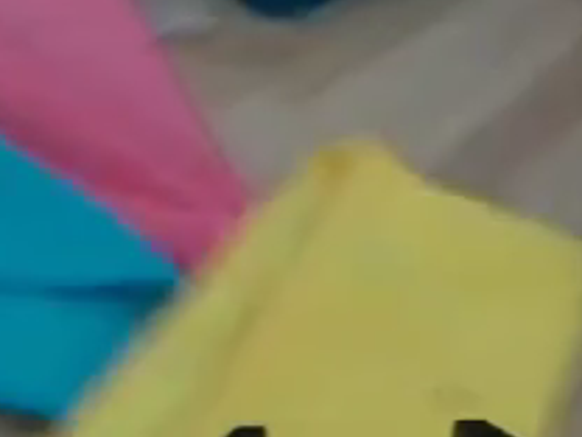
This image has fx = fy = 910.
**Work out how far the spot at (x=320, y=54) is from the camera's viewpoint. Measure in mm. Roughly is fine. Answer in a sentence.**
Looking through the camera, the spot at (x=320, y=54) is about 523 millimetres away.

**Work out how far the spot at (x=88, y=135) is from the camera's viewpoint. Measure in mm. Roughly is fine. Answer in a sentence.**
Looking through the camera, the spot at (x=88, y=135) is about 394 millimetres away.

**Work out how far the spot at (x=186, y=169) is from the camera's viewpoint. Measure in mm. Roughly is fine. Answer in a sentence.**
Looking through the camera, the spot at (x=186, y=169) is about 403 millimetres away.

**Work out how far the spot at (x=387, y=376) is from the camera's viewpoint. Measure in mm. Roughly is fine. Answer in a sentence.**
Looking through the camera, the spot at (x=387, y=376) is about 379 millimetres away.

**Work out how far the spot at (x=337, y=149) is from the camera's viewpoint. Measure in mm. Roughly is fine. Answer in a sentence.**
Looking through the camera, the spot at (x=337, y=149) is about 464 millimetres away.

